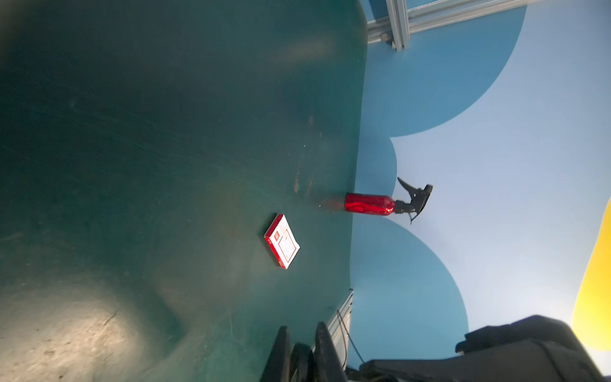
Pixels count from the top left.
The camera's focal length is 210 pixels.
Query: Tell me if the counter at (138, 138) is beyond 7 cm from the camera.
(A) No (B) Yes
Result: (B)
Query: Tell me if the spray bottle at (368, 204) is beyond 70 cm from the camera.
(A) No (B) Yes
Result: (A)
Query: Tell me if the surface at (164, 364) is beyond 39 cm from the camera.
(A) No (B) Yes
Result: (A)
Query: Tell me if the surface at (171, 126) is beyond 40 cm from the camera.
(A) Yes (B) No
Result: (B)
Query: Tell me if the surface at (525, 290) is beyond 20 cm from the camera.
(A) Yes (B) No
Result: (A)
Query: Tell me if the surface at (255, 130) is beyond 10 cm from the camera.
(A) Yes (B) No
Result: (A)
